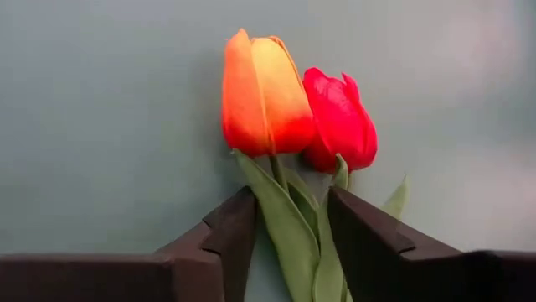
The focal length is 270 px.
**Question:** How long does the orange tulip at pixel x=260, y=92 measure from end to end?
Options: 4.0 centimeters | 7.3 centimeters
**Answer:** 4.0 centimeters

**Question:** For a two-finger grasp, how wide is the orange tulip at pixel x=260, y=92?
Options: 5.5 centimeters | 22.3 centimeters | 11.1 centimeters | 2.7 centimeters
**Answer:** 2.7 centimeters

**Question:** Please determine how far apart the red tulip at pixel x=339, y=122 and the orange tulip at pixel x=260, y=92 are.
Options: 6.9 centimeters | 14.3 centimeters | 1.6 centimeters | 3.3 centimeters
**Answer:** 3.3 centimeters

**Question:** In this picture, how far from the camera is the leaf at pixel x=339, y=171?
Options: 5.2 centimeters | 2.7 centimeters | 10.2 centimeters
**Answer:** 10.2 centimeters

